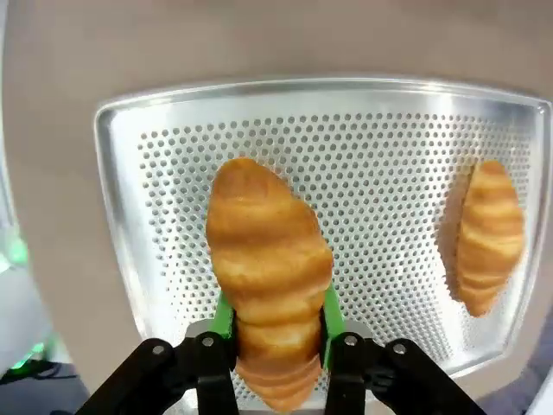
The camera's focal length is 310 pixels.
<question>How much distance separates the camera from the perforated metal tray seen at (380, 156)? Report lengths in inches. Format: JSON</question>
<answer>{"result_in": 8.7}</answer>
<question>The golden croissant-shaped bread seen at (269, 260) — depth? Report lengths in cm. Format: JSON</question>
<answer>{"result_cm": 10.8}</answer>
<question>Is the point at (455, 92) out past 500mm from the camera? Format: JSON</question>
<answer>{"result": false}</answer>
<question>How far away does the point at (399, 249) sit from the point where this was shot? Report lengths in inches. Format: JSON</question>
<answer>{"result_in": 9.6}</answer>
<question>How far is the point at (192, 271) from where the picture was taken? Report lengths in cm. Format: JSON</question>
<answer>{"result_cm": 23.6}</answer>
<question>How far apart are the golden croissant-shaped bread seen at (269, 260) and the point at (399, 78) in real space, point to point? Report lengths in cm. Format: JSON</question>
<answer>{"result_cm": 17.8}</answer>
